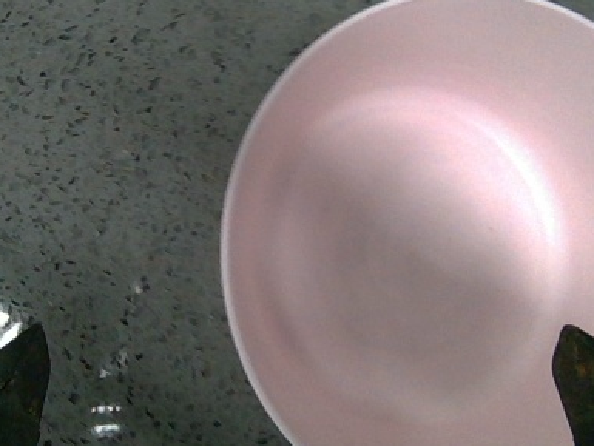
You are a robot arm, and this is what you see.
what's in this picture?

a pink bowl sits on a dark speckled surface, with the dark tips of a gripper showing at the lower edges.

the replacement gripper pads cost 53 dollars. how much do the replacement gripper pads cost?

53 dollars

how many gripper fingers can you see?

there are two gripper fingers in view.

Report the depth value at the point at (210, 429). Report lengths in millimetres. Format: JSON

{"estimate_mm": 160}

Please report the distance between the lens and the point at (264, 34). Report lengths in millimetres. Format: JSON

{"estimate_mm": 173}

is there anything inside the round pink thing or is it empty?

it's empty

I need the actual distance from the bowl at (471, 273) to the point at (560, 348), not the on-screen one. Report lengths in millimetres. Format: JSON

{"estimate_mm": 74}

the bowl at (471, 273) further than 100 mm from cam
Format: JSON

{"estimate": true}

